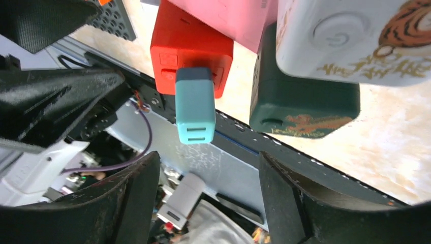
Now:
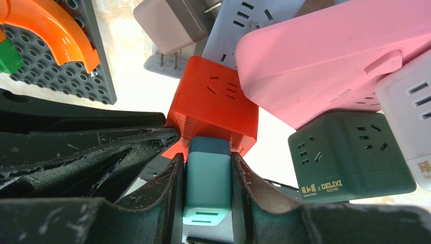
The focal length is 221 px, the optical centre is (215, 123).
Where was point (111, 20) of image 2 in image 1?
out of view
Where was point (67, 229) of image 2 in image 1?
on the gripper
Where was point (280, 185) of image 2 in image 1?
[281, 141]
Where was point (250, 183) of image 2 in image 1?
on the gripper
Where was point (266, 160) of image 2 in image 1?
hidden
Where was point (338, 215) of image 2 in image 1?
on the gripper
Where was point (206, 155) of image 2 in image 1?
moved
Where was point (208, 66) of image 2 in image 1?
out of view
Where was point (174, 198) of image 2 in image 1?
on the gripper
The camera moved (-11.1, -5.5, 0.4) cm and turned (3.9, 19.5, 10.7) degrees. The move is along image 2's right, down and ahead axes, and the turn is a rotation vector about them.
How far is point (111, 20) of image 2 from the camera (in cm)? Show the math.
Same point in image 1: out of view, so can't triangulate
Estimated depth ≈ 17.3 cm
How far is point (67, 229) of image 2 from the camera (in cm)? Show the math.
Same point in image 1: it moves with the camera, so can't triangulate
Estimated depth ≈ 3.1 cm
